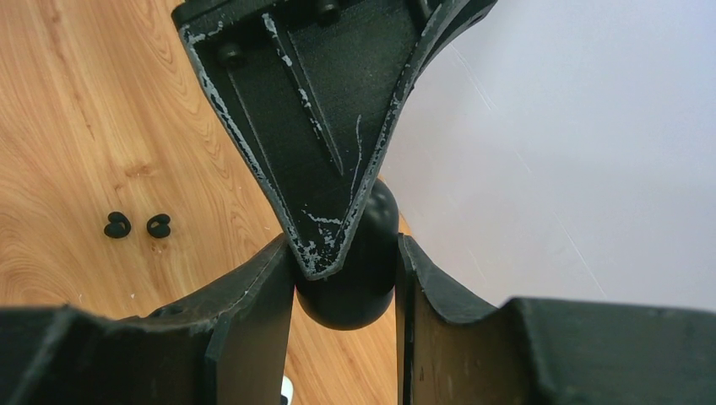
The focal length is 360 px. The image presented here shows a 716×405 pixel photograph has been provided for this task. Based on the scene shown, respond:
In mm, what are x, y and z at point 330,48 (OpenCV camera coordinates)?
(-6, -41, 98)

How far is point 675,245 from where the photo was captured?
445mm

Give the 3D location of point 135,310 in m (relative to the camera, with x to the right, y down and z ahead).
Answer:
(-0.204, 0.102, 0.334)

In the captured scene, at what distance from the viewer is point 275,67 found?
0.324 feet

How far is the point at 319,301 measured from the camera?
133 mm

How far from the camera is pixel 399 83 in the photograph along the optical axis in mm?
99

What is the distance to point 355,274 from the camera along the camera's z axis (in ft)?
0.42

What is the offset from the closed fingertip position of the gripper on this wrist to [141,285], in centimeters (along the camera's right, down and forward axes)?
(-20.0, 6.4, 19.8)

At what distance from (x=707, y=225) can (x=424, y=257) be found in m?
0.50

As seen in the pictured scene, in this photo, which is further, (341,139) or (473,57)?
(473,57)

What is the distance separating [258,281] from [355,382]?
1.352 ft

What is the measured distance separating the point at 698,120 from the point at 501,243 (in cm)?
28.2

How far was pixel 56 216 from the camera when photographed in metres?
0.33

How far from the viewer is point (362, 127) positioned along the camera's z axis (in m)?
0.10

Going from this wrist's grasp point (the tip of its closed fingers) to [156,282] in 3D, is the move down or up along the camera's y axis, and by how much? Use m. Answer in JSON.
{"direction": "down", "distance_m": 0.063}

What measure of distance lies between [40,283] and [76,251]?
0.04 metres

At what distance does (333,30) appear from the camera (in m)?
0.10

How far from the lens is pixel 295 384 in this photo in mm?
400

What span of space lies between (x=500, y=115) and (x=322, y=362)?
43.4cm

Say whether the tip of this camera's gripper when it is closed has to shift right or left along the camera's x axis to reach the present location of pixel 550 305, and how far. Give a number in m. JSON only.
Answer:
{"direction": "right", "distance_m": 0.025}

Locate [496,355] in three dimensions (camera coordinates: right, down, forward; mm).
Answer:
(17, 19, 44)

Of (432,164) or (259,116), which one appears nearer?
(259,116)

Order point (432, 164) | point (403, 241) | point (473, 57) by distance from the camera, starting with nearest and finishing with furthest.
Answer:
point (403, 241) < point (473, 57) < point (432, 164)

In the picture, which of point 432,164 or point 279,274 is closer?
point 279,274

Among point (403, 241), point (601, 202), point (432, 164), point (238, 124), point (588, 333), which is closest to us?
point (588, 333)

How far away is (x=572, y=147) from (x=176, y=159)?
0.52 m

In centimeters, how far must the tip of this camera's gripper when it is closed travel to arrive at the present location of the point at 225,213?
33.2
